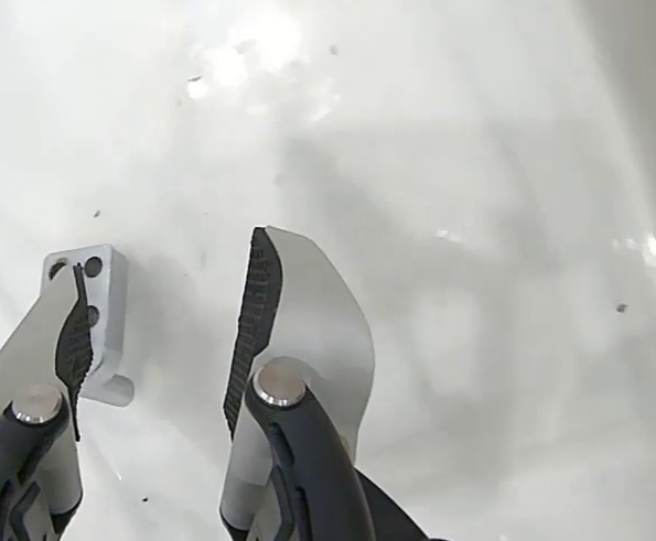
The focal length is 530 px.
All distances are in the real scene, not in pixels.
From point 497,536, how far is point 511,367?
52 mm

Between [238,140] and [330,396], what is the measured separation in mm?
78

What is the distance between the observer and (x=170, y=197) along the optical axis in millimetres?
147

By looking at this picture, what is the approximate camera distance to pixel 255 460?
83 mm

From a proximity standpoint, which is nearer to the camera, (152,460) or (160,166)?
(160,166)

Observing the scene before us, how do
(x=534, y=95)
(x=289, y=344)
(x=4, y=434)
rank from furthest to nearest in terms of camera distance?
(x=534, y=95) > (x=289, y=344) > (x=4, y=434)

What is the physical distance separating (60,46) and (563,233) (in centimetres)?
14.2

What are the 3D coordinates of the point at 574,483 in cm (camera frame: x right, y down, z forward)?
(6.3, 5.7, 15.9)

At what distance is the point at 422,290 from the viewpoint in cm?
14.8

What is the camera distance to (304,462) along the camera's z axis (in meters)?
0.077

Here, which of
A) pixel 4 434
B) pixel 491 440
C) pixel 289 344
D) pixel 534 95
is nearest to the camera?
pixel 4 434

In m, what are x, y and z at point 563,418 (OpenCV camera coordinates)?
(0.058, 0.038, 0.154)

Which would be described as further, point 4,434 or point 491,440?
point 491,440

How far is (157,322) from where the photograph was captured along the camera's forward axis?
0.520ft

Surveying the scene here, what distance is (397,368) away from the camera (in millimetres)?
155

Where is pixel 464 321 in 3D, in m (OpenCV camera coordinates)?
(0.033, 0.014, 0.150)

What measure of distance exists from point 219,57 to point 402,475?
129 mm

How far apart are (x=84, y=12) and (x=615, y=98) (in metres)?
0.134

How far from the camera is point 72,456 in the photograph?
3.17 inches

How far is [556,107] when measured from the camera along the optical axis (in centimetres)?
13.4

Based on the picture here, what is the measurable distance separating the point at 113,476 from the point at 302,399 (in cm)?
12.8

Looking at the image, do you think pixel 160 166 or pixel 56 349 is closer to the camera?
pixel 56 349

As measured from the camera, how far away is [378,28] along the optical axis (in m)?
0.132
